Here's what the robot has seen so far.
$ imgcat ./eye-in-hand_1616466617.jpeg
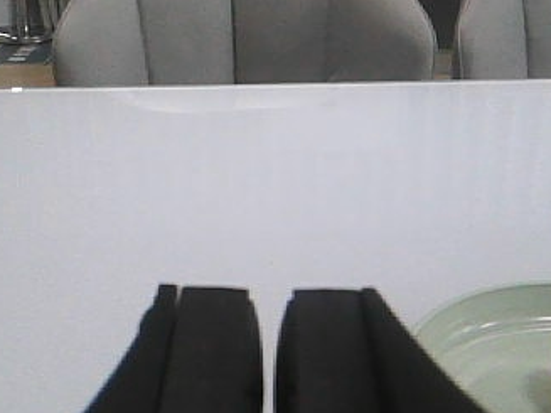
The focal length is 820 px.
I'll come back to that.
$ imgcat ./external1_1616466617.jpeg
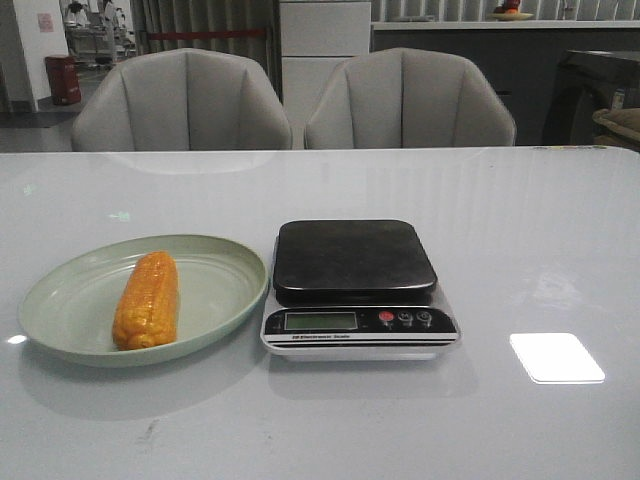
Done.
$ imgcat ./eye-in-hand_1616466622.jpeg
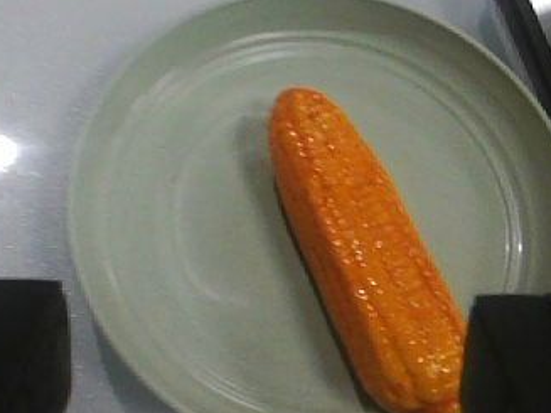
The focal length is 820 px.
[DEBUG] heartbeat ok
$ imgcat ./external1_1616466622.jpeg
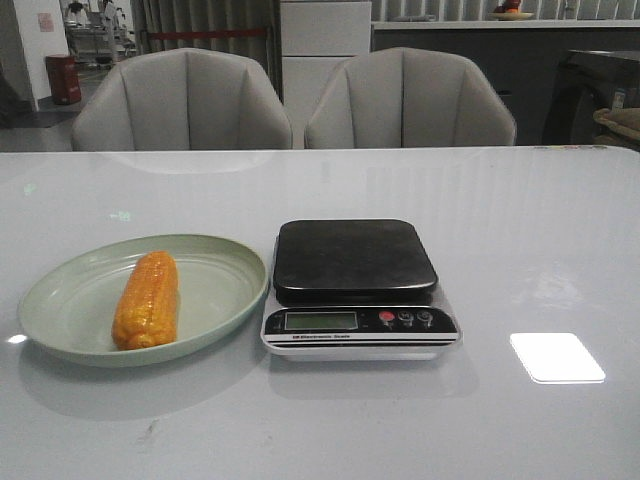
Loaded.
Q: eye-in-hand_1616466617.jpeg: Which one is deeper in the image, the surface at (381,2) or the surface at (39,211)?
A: The surface at (381,2), I'd say.
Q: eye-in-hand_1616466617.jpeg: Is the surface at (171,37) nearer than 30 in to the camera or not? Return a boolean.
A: false
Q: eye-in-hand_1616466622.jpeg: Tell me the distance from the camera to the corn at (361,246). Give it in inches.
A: It's roughly 11.4 in from the lens.
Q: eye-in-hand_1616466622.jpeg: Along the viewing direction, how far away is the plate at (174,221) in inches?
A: That's 12.7 in.
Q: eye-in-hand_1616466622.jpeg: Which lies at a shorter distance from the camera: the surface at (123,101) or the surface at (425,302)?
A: The surface at (425,302) is nearer the lens.
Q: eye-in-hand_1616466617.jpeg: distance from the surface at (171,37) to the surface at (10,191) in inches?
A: That's roughly 20.0 in.
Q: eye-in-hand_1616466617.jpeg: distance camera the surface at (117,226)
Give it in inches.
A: Roughly 22.9 in.
